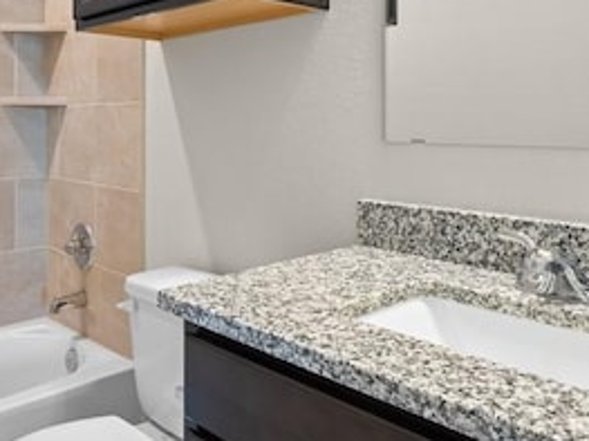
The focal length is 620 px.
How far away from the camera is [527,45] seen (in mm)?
1220

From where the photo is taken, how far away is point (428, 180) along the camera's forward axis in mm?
1359

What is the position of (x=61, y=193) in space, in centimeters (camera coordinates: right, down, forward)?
(-96, -11, 243)

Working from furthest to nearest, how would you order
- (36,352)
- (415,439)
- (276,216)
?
(36,352) > (276,216) > (415,439)

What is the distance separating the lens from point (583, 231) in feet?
3.81

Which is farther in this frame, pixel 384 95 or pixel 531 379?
pixel 384 95

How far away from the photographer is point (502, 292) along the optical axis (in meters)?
1.11

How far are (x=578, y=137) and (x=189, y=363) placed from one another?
2.57ft

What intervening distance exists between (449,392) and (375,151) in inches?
31.6

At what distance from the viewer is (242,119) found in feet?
5.55

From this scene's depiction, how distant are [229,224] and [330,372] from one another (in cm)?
104

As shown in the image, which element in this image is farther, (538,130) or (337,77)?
(337,77)

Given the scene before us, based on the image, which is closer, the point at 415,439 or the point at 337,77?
the point at 415,439

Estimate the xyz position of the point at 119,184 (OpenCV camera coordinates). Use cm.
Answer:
(-63, -13, 215)

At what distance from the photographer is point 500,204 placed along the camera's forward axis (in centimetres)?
127

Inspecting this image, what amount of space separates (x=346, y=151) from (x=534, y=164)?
0.41 m

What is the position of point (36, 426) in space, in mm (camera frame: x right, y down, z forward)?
(-801, 624, 1911)

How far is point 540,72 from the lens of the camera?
1208mm

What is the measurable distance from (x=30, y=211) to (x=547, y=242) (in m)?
2.00

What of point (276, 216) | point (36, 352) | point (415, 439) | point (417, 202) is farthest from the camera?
point (36, 352)

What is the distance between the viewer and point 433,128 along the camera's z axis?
134 centimetres

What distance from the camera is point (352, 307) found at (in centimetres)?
100

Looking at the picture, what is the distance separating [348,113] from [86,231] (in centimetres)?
126
